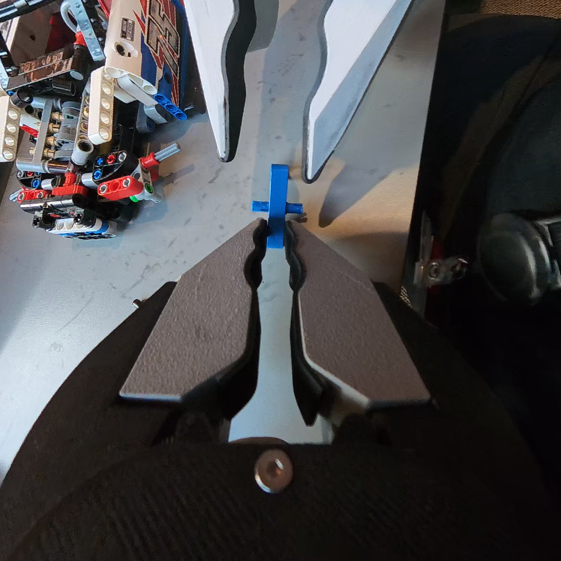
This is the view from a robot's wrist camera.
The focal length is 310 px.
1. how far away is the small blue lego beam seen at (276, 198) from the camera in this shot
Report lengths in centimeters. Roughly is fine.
14 cm or so.
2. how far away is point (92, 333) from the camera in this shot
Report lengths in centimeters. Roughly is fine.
18 cm or so.
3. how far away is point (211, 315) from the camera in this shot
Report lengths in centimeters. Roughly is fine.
8 cm or so.
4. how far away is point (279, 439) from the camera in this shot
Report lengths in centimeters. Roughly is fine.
14 cm or so.
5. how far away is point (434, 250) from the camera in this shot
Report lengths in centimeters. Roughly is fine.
15 cm or so.
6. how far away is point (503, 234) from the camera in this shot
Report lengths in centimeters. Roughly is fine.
10 cm or so.
